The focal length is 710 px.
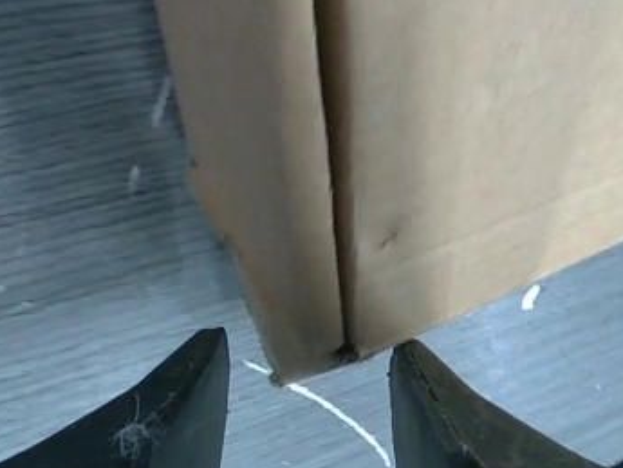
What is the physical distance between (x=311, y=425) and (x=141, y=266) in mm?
80

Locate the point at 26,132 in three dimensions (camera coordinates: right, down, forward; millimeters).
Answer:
(-53, -19, 133)

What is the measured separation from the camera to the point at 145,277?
0.159 meters

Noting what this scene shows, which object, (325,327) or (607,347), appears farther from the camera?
(607,347)

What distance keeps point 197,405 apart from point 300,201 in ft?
0.120

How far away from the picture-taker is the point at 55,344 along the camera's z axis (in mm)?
157

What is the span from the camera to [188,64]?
0.406ft

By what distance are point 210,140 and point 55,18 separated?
0.113ft

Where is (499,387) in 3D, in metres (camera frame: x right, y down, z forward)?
(0.064, 0.053, 0.241)

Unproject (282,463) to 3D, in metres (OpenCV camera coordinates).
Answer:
(-0.009, 0.069, 0.210)

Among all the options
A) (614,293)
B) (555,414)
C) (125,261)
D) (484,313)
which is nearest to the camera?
(125,261)

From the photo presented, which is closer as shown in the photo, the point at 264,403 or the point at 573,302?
the point at 264,403

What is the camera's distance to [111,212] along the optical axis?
0.148m

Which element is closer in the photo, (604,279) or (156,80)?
(156,80)

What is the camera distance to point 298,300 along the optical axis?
12.2 centimetres

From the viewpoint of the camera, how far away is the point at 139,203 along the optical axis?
15.0 cm

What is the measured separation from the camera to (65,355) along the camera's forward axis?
15.9 centimetres

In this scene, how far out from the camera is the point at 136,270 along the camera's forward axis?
15.7 centimetres

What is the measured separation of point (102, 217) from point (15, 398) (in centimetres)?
4.8

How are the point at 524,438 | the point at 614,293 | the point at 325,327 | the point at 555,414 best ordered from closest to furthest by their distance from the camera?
the point at 524,438 < the point at 325,327 < the point at 614,293 < the point at 555,414

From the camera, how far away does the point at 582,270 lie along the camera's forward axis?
230 millimetres

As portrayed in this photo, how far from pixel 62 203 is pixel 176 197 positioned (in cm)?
2.4
